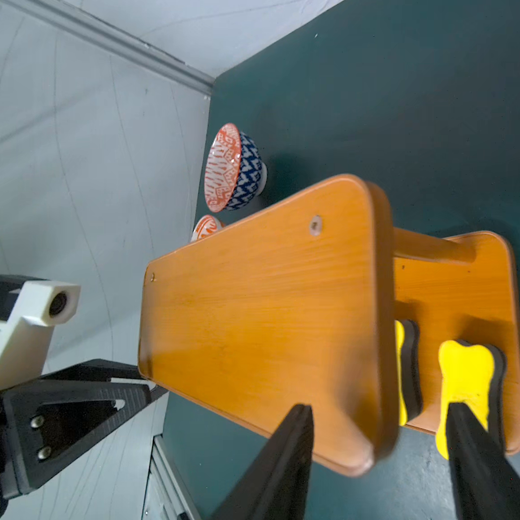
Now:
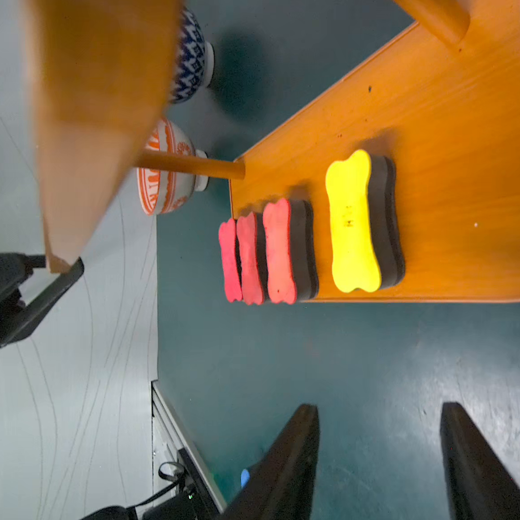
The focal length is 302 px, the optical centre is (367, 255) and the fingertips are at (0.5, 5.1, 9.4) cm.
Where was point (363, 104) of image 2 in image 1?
[398, 276]
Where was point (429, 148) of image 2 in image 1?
[445, 326]
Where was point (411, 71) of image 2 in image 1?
[435, 269]
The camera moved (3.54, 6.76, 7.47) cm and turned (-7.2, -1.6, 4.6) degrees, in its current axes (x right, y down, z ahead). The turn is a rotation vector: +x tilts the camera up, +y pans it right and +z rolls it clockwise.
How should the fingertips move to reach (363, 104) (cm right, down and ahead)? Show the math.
Match in image 1: (398, 276)
Lens distortion: small, but non-square pixels can throw off triangulation
Depth ≈ 18.7 cm
Right of the camera ≈ -0.2 cm
Down from the camera ≈ -8.7 cm
From the fingertips = (right, down, depth) - fingertips = (-0.2, -8.7, 18.7) - (0.5, 5.1, 9.4) = (-0.7, -13.8, 9.3) cm
Between the fingers? no
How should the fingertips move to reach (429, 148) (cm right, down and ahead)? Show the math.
Match in image 1: (445, 326)
Lens distortion: small, but non-square pixels can throw off triangulation
Depth ≈ 15.7 cm
Right of the camera ≈ 3.2 cm
Down from the camera ≈ -5.2 cm
From the fingertips = (right, down, depth) - fingertips = (3.2, -5.2, 15.7) - (0.5, 5.1, 9.4) = (2.7, -10.3, 6.3) cm
Between the fingers? no
